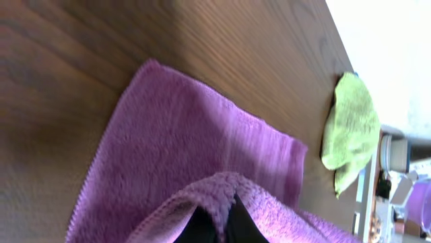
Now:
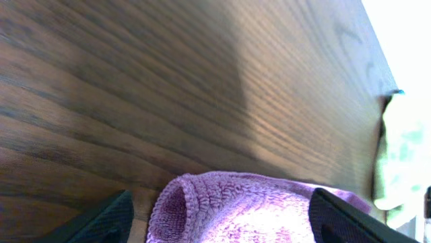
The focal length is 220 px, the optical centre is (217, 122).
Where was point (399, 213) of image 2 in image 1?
[345, 175]
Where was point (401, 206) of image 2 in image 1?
[346, 167]
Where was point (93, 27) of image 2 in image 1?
out of view
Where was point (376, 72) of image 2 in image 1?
[330, 50]
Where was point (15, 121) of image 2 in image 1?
out of view
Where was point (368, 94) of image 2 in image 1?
[320, 66]
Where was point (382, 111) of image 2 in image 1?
[334, 86]
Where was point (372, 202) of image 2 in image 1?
[320, 159]
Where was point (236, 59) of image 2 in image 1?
out of view
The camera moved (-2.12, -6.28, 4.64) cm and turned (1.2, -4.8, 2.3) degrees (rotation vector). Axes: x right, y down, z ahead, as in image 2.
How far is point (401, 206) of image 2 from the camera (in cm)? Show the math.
Match in image 1: (346, 167)
Lens distortion: small
Without the rotation = (346, 167) rotated by (-1.2, 4.8, -2.3) degrees = (375, 169)
Disparity in y = 169 - 206 = -37 px
Pixels from centre = 169 - 122 = 47 px
Depth = (focal length * move down - pixels from centre * move ahead) / disparity = (220 * (-6.28) - 47 * 4.64) / (-37) = (-1381.6 - 218.08) / (-37) = -1599.68 / (-37) = 43.2 cm
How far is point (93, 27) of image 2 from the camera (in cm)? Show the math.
Match in image 1: out of view, so can't triangulate
Depth: about 9.0 cm
